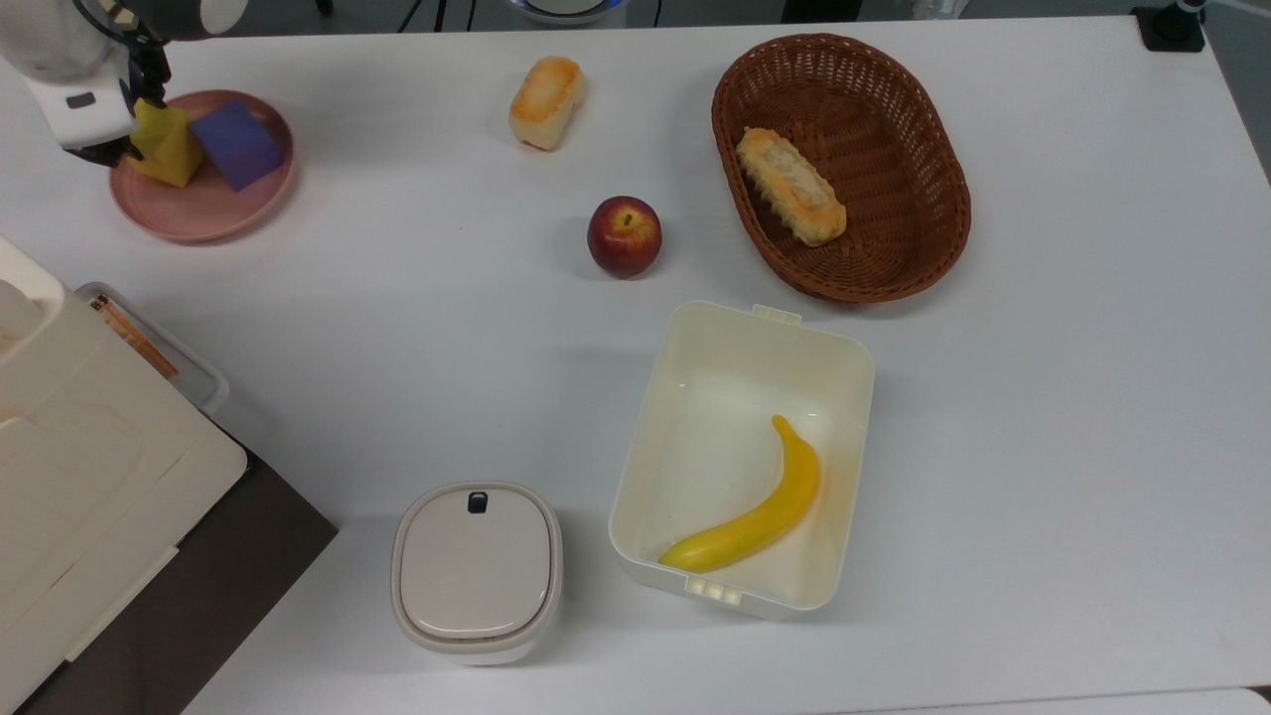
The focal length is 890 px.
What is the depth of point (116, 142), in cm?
90.3
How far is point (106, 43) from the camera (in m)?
0.743
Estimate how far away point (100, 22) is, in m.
0.733
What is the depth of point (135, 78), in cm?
82.1
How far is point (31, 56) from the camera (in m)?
0.689
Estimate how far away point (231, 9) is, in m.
0.711
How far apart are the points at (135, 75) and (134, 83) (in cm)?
0.7
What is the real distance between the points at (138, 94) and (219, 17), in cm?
19.1
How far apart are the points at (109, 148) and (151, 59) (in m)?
0.101
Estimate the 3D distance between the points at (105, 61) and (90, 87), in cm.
2.6
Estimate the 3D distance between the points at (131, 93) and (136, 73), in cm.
1.9
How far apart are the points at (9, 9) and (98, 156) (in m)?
0.251
